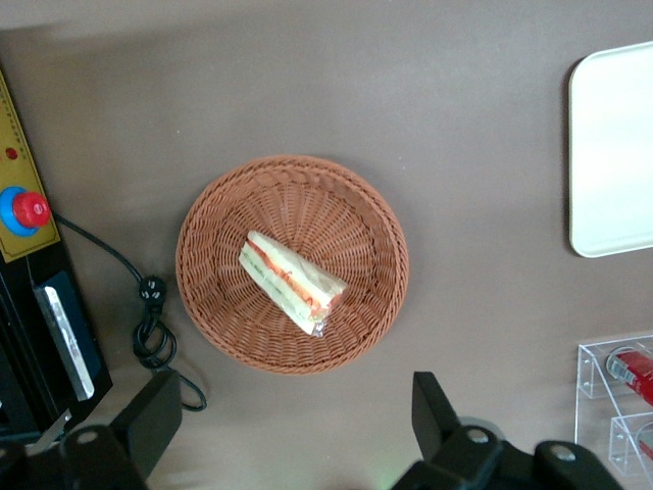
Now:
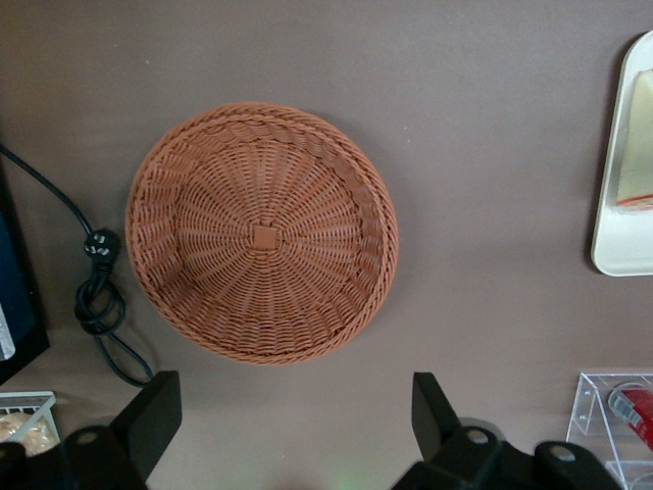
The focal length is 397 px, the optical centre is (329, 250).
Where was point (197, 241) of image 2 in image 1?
[235, 275]
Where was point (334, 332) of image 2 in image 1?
[362, 337]
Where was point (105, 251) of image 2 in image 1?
[157, 294]
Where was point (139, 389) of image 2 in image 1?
[194, 413]
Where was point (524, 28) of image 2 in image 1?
[486, 66]
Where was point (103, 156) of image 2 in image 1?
[147, 214]
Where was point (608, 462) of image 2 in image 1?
[613, 419]
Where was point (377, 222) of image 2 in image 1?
[387, 239]
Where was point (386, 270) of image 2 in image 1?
[400, 278]
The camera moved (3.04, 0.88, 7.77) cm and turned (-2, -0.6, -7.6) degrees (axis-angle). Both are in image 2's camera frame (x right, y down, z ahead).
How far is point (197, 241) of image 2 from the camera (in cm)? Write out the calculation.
Match in image 1: (235, 275)
Lens distortion: small
With the camera's turn undone = (235, 275) rotated by (2, 0.6, 7.6) degrees = (238, 249)
Disparity in x = 238 - 197 = 41 px
Pixels from centre = 238 - 329 = -91 px
Depth = (focal length * move right - pixels from centre * move ahead) / disparity = (397 * 3.04 - (-91) * 7.77) / 41 = (1206.88 - (-707.07)) / 41 = 1913.95 / 41 = 46.7 cm
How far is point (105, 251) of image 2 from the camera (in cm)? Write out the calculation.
Match in image 1: (157, 294)
Lens distortion: small
With the camera's turn undone = (157, 294) rotated by (2, 0.6, 7.6) degrees = (159, 257)
Disparity in x = 159 - 105 = 54 px
Pixels from centre = 159 - 329 = -170 px
Depth = (focal length * move right - pixels from centre * move ahead) / disparity = (397 * 3.04 - (-170) * 7.77) / 54 = (1206.88 - (-1320.9)) / 54 = 2527.78 / 54 = 46.8 cm
